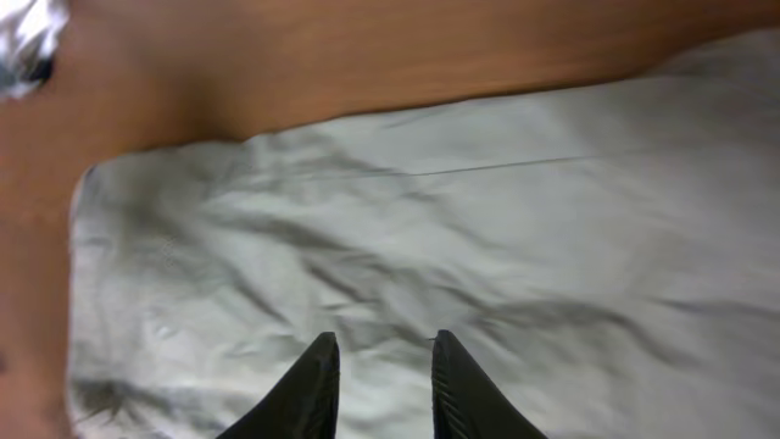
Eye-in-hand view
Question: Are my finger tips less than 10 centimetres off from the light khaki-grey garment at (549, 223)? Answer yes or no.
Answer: no

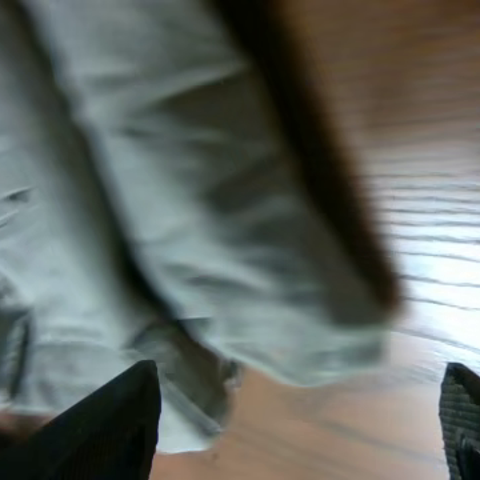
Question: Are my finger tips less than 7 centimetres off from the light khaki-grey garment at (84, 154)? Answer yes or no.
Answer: no

